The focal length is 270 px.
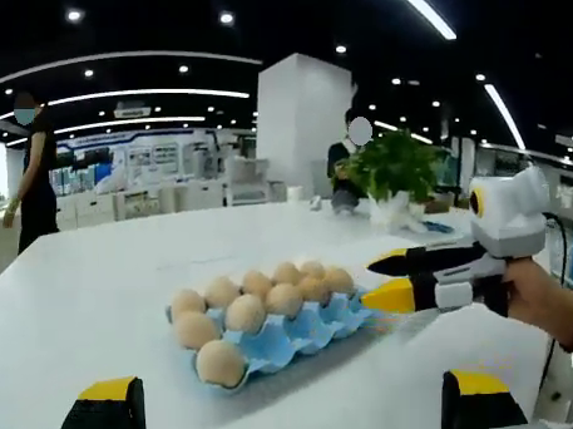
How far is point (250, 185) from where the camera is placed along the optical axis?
124.65 inches

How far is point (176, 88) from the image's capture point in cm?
463.9

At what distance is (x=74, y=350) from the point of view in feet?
0.686

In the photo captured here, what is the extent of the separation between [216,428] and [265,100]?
440.6 cm

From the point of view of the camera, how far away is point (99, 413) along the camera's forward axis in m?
0.053

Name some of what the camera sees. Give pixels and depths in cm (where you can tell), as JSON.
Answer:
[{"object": "potted plant", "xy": [385, 163], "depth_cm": 80.8}, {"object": "blue egg tray", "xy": [297, 335]}]

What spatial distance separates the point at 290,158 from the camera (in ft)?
11.859

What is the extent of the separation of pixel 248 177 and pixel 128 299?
289.5 cm

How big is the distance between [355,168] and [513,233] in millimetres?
790

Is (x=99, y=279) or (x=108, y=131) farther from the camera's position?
(x=108, y=131)

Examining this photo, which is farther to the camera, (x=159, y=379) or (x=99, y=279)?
(x=99, y=279)

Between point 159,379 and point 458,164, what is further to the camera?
point 458,164

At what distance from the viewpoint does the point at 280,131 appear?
3.779 metres

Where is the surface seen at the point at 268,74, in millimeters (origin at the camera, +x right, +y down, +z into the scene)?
(-280, -2290, 3908)

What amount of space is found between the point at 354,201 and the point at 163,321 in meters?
0.934

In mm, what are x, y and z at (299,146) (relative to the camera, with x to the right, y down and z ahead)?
(168, -937, 3559)

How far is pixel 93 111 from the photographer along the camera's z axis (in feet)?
15.722

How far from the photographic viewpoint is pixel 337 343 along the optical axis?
0.271 m
